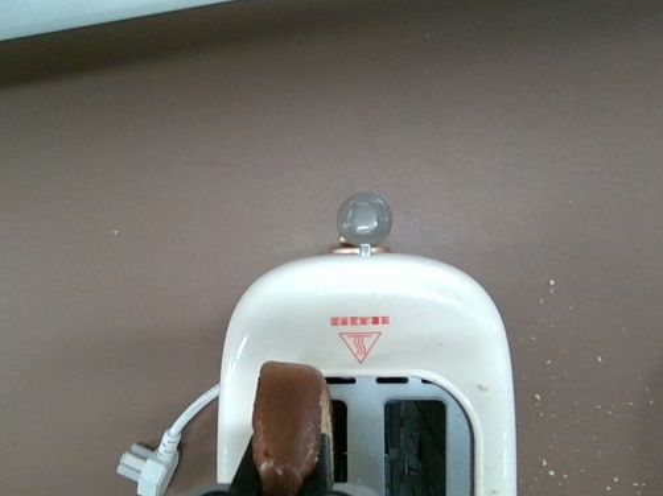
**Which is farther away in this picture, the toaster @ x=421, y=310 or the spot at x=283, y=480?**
It's the toaster @ x=421, y=310.

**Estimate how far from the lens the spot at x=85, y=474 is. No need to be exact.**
Its depth is about 374 millimetres.

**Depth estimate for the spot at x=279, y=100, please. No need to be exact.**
Depth: 381 millimetres.

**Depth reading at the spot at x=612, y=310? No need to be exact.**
About 368 millimetres from the camera.

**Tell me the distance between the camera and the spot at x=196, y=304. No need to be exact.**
I'd estimate 376 millimetres.

